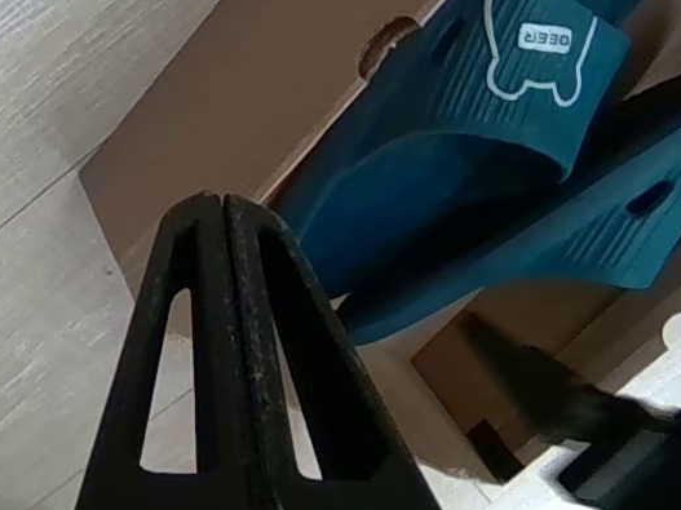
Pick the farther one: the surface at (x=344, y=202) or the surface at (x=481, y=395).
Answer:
the surface at (x=481, y=395)
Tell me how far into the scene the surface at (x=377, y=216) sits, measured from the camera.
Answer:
around 48.7 cm
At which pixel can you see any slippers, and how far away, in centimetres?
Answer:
(x=483, y=106), 41.6 cm
